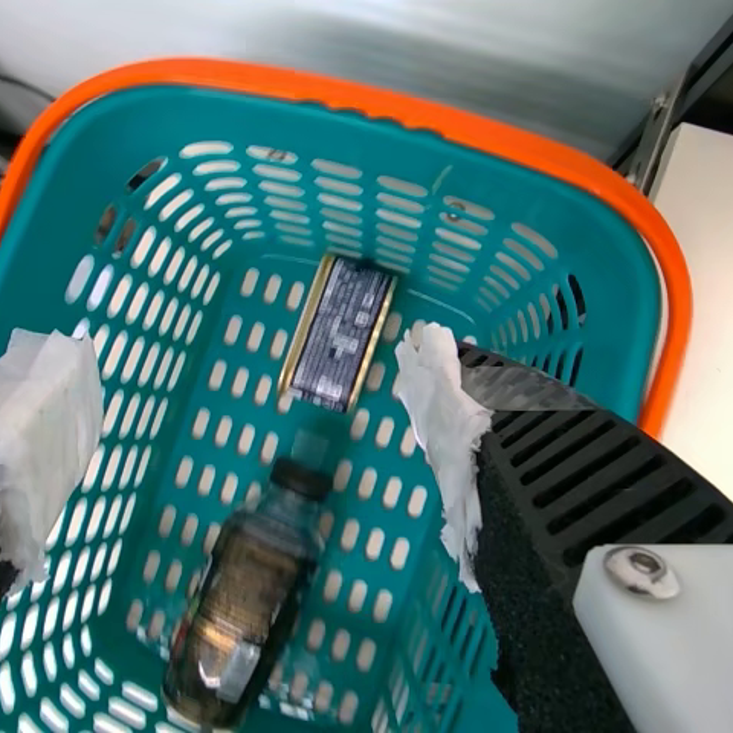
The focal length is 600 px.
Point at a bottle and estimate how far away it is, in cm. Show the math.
Pixel: (235, 626)
Endpoints: (203, 574), (295, 615)
Apparent span = √((295 − 203)² + (615 − 574)²) = 101 px
True span ≈ 6.2 cm
Depth = focal length × true span ÷ apparent span = 600 × 6.2 ÷ 101 = 36.8 cm
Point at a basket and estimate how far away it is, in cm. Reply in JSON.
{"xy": [174, 199], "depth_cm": 33.9}
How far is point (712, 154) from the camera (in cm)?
27.1
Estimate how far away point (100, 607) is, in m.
0.417
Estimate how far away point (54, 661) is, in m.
0.372
